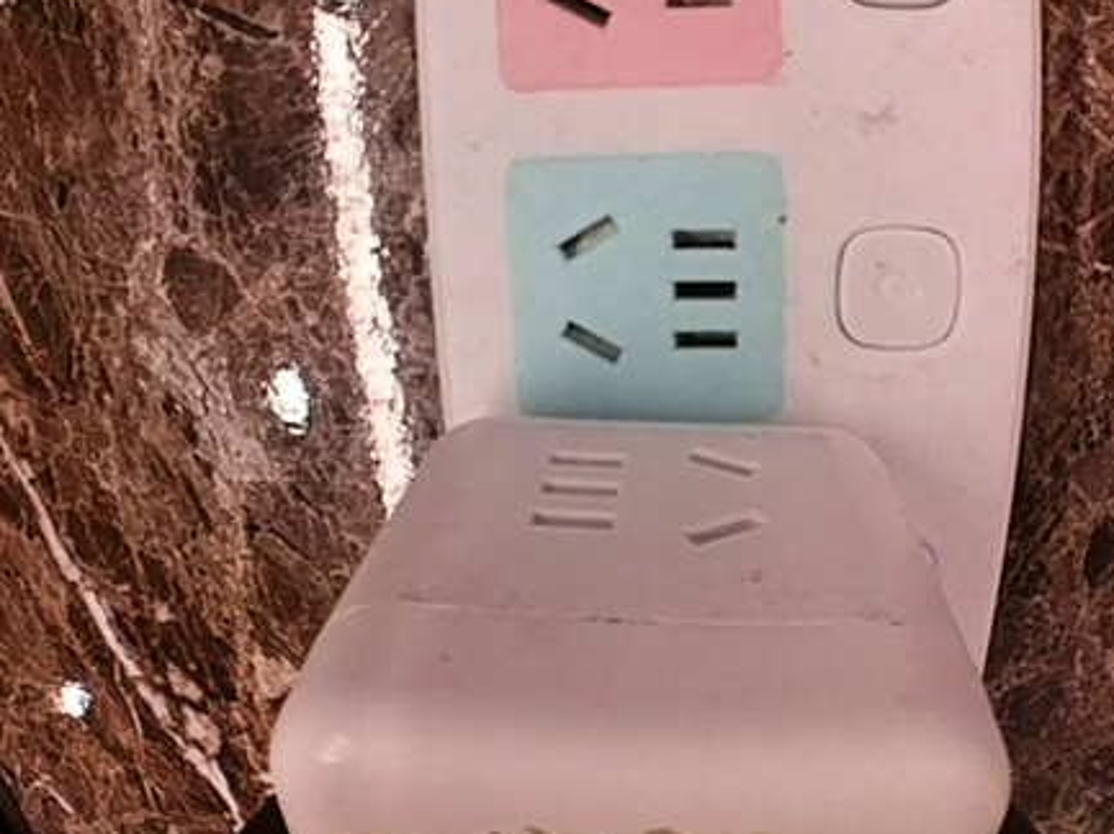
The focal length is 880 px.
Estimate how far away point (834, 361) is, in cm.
10.8
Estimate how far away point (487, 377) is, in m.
0.114
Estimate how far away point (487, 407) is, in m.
0.115
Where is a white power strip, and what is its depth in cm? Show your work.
Pixel: (729, 65)
Edges: (428, 178), (1035, 178)
Apparent span = 1035 - 428 = 607 px
Physical span ≈ 7.6 cm
Depth = focal length · physical span / apparent span = 880 · 7.6 / 607 = 11.0 cm
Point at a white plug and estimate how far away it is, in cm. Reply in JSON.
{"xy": [639, 678], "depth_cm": 6.1}
